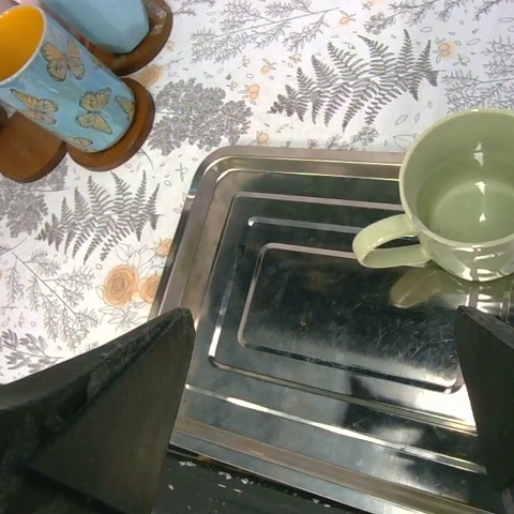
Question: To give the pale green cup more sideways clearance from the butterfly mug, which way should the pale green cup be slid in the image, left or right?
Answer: right

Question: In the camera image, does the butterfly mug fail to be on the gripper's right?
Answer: yes

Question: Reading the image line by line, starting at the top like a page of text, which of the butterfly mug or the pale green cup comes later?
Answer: the pale green cup

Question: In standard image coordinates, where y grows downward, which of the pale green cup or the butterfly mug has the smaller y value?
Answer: the butterfly mug

